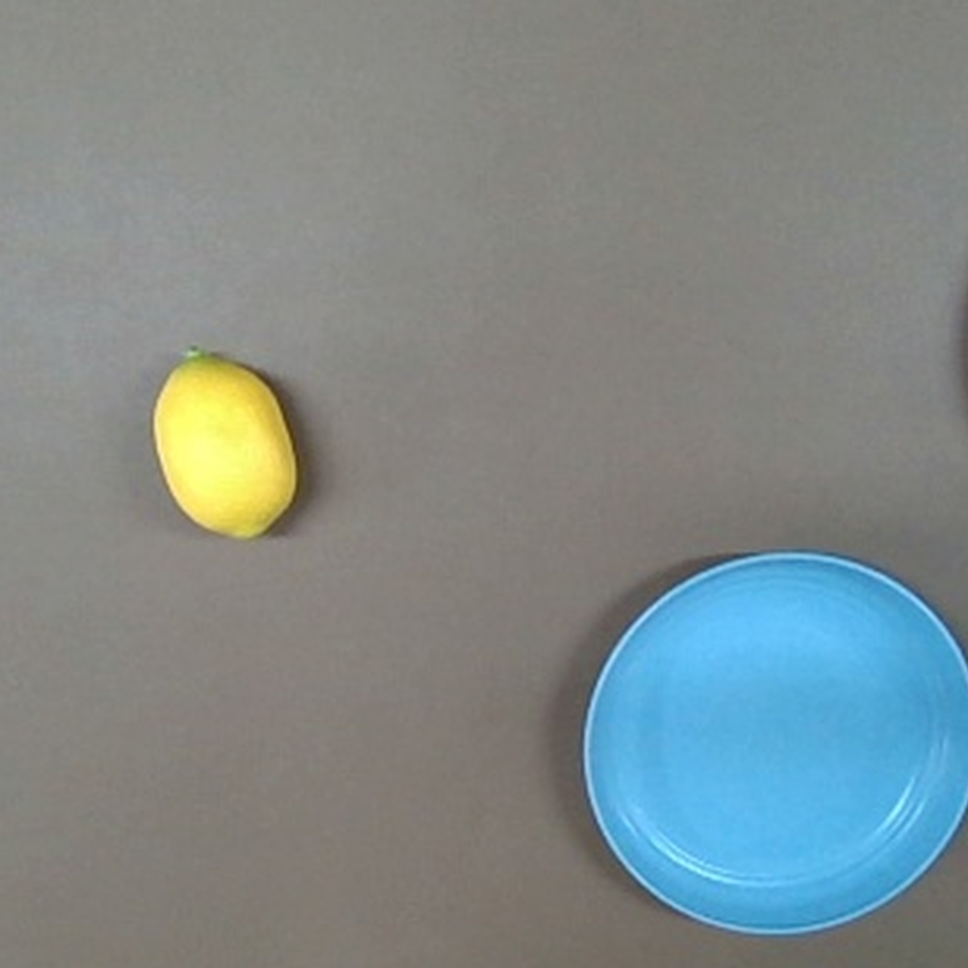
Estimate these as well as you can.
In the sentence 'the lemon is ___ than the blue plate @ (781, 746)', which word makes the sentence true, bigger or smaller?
smaller
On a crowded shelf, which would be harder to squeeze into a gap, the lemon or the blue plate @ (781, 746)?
the blue plate
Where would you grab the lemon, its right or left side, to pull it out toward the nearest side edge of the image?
left
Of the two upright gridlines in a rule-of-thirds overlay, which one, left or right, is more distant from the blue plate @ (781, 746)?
left
